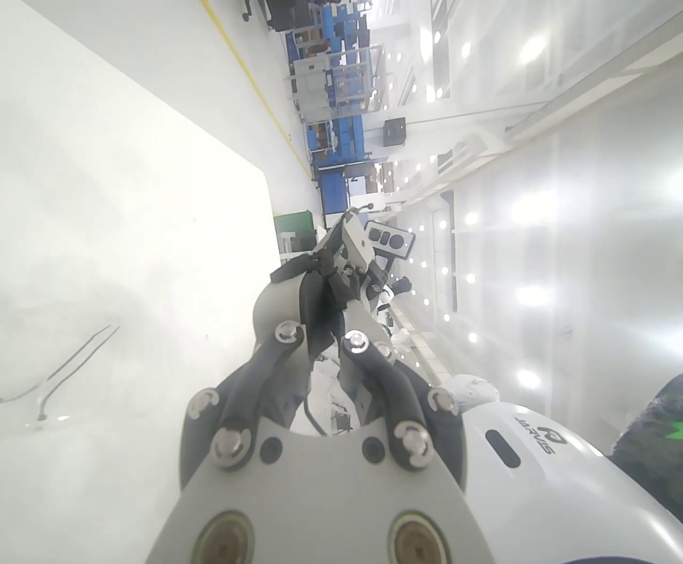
Is the spot at pixel <517, 202> more in the foreground than the black strip located at <291, 272>? -> no
The spot at pixel <608, 141> — depth? -> ~10.6 ft
How long would a straight line from the spot at pixel <608, 141> to the black strip located at <291, 272> be? -> ~17.2 ft
distance camera the spot at pixel <533, 397> -> ~14.4 ft
Quick one: how much further out is the spot at pixel <575, 40> than the spot at pixel <200, 154>? -> ~9.7 ft
Can you tell how far the spot at pixel <479, 365> is from the camera? -> ~17.7 ft
Tell me the distance from the viewpoint to the spot at pixel <578, 84>. -> ~11.1 ft
what is distance between the spot at pixel <479, 365> and the spot at pixel <533, 397> -> ~3.6 ft
